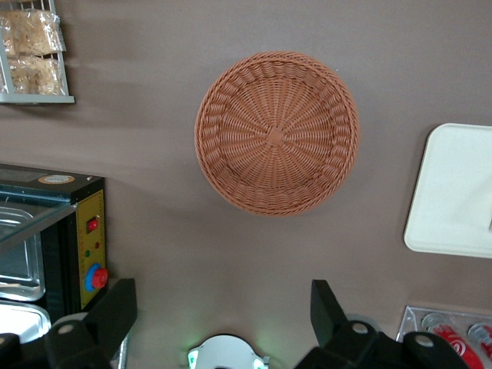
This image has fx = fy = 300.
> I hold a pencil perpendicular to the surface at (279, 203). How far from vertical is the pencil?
54 degrees
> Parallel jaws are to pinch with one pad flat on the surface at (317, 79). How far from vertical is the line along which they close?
63 degrees
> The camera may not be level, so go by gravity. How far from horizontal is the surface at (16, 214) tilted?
61 degrees
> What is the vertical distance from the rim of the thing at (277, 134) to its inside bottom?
0.05 m
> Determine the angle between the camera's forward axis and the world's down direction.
16 degrees
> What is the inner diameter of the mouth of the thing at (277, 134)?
0.27 m
